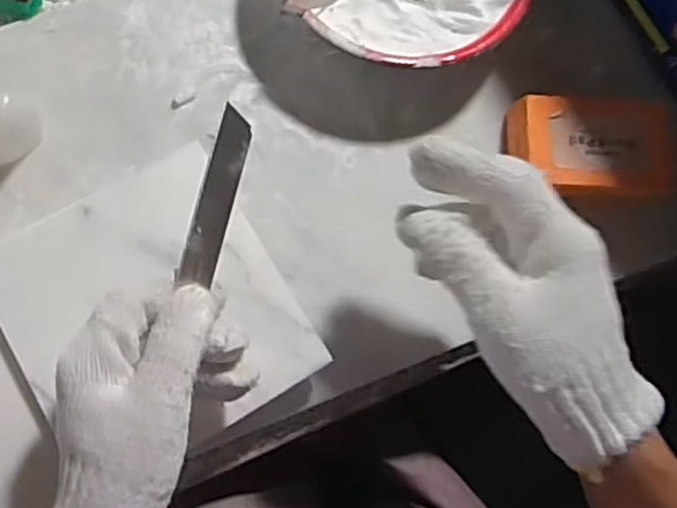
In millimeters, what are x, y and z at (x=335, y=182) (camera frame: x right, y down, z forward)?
(-4, -48, 447)

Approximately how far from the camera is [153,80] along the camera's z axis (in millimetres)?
433

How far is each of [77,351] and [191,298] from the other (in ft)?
0.188

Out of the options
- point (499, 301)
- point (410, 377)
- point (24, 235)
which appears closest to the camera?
point (499, 301)

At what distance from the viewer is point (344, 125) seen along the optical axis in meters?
0.455

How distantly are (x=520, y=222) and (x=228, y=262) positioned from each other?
0.158 metres

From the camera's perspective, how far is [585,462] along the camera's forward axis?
1.053ft

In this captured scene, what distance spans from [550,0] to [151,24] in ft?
0.903

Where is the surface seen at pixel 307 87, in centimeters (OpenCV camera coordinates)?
(-2.2, -11.3, 45.5)

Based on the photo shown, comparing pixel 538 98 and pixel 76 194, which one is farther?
pixel 538 98

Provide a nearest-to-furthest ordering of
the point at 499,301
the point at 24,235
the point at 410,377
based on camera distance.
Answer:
the point at 499,301
the point at 24,235
the point at 410,377

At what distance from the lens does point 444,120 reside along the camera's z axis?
0.470m

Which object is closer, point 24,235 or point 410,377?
point 24,235

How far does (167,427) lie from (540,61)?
1.158ft

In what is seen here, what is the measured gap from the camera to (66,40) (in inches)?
16.70

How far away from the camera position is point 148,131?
1.400ft

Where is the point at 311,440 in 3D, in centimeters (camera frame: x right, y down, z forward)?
(-2.1, 12.3, 46.8)

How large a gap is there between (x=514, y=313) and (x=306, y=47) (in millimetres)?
240

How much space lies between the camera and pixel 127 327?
0.306 meters

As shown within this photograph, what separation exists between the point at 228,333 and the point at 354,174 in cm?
16.3

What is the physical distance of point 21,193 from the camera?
400 millimetres

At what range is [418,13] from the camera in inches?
17.71
